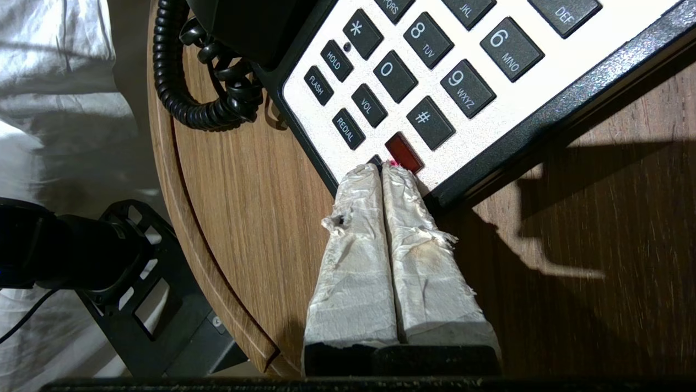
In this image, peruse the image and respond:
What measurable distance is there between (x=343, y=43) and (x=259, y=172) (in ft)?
0.333

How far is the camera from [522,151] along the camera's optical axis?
0.100 metres

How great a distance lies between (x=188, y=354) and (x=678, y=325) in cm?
44.2

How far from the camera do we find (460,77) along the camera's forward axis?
0.349 ft

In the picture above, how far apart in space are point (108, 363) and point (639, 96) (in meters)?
0.934

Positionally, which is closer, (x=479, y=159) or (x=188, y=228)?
(x=479, y=159)

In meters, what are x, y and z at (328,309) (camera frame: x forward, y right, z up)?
(0.076, -0.004, -0.024)

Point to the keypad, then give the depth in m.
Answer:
(419,63), 0.114 m

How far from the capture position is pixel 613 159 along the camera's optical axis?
11.9 cm

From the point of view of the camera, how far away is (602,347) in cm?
12.6

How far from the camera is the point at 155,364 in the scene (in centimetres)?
42.0

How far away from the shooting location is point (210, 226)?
236 mm

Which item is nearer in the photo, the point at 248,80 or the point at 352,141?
the point at 352,141

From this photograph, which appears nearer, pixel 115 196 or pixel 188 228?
pixel 188 228

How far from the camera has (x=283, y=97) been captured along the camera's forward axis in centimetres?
15.6

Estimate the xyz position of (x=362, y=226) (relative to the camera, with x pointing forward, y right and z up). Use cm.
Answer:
(9.5, 0.4, -0.8)

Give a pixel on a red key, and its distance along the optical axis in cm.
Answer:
(403, 151), 12.3 cm

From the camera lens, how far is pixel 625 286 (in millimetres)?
121

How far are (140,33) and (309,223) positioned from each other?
0.377m
